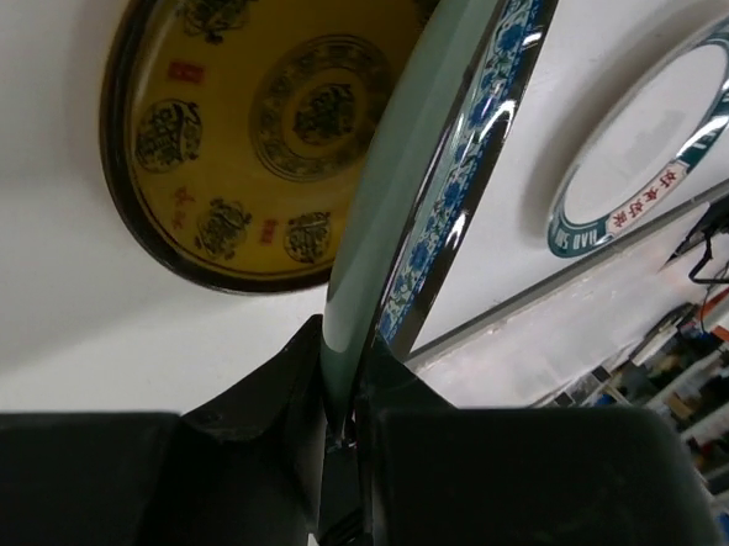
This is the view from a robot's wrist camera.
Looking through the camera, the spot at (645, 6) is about 227 mm away.
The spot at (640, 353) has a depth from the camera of 1045 mm.
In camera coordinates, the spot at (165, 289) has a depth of 186 mm.
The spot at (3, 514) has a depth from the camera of 29 mm.
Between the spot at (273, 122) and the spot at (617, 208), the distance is 311 mm.
